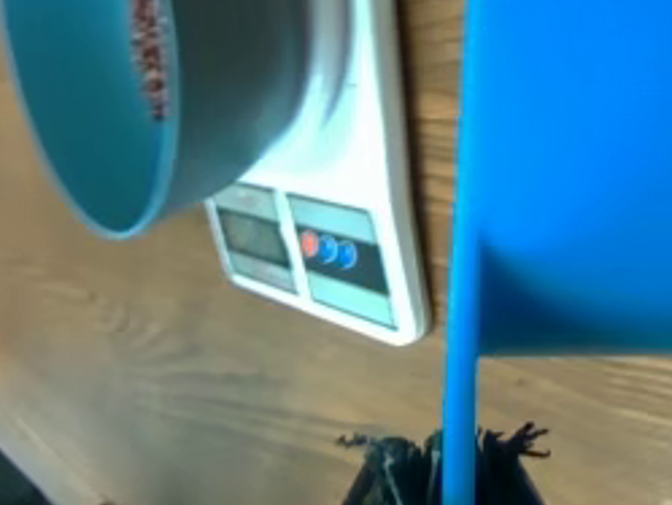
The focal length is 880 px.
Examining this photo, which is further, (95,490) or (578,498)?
(95,490)

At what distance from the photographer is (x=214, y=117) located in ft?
0.982

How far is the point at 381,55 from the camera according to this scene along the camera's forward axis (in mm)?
329

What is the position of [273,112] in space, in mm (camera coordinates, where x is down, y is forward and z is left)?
(-52, 326, 22)

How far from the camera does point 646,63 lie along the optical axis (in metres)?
0.085

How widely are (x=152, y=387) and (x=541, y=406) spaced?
1.251ft

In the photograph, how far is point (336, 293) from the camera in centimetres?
39.6

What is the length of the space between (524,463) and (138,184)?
197 millimetres

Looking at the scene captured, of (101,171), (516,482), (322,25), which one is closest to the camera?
(516,482)

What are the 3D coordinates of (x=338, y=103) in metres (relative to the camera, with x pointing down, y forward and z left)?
(-0.059, 0.347, -0.002)

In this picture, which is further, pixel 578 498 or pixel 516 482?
pixel 578 498

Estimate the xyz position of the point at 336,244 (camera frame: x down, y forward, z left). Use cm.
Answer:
(-0.4, 38.1, -0.1)

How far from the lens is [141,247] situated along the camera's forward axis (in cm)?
60.8

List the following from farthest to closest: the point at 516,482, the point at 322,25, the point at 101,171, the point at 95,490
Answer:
the point at 95,490 > the point at 101,171 > the point at 322,25 > the point at 516,482

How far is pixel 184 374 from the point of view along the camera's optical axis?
0.600m

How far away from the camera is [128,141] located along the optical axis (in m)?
0.407

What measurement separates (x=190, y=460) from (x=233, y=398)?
0.336 feet

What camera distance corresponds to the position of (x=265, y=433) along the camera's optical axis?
20.67 inches

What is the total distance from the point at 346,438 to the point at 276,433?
0.078m

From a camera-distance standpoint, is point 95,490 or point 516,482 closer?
point 516,482

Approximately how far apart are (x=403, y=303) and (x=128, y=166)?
0.450 feet

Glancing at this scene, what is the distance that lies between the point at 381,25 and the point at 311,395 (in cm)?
21.6

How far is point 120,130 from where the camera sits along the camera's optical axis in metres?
0.410
